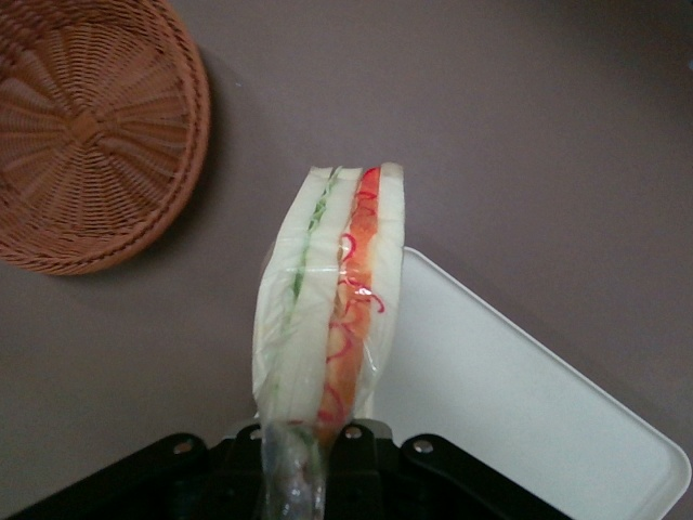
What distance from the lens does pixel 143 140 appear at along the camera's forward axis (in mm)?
423

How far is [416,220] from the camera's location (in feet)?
1.384

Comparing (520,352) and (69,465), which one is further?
(69,465)

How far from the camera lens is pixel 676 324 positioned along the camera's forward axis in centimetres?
40.6

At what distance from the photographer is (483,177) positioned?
415 millimetres

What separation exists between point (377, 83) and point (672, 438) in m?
0.454

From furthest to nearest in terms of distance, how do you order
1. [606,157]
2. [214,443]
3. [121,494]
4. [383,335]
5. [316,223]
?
1. [214,443]
2. [606,157]
3. [316,223]
4. [383,335]
5. [121,494]

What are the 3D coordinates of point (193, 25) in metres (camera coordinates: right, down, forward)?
(-0.161, -0.248, 0.430)

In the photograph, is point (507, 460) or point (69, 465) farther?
point (69, 465)

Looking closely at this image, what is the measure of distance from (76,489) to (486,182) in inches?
15.73

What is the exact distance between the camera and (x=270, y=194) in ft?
1.414

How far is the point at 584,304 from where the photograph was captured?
0.412 meters

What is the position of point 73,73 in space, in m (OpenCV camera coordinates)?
(-0.283, -0.197, 0.428)

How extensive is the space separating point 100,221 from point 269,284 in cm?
38.0

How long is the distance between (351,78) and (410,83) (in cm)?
6.0

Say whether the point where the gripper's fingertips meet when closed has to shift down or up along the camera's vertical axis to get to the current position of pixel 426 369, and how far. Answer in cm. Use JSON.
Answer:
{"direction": "down", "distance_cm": 5.3}

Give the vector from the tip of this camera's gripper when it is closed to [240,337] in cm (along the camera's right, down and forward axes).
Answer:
(-10.1, 2.3, 27.5)

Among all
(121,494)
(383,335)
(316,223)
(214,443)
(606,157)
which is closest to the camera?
(121,494)

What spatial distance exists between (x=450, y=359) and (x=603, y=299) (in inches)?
6.30

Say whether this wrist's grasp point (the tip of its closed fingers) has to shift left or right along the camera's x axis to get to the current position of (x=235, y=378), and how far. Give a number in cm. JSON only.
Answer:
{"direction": "left", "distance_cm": 10.8}

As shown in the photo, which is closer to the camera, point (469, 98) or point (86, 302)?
point (469, 98)

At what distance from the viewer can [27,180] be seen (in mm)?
436

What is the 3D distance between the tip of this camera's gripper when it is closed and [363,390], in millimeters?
48

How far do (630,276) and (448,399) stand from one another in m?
0.215

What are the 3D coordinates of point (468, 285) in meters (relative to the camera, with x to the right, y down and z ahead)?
(0.119, 0.020, 0.420)

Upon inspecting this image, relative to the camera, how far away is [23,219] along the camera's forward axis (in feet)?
1.410

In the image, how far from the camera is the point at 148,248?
0.441 meters
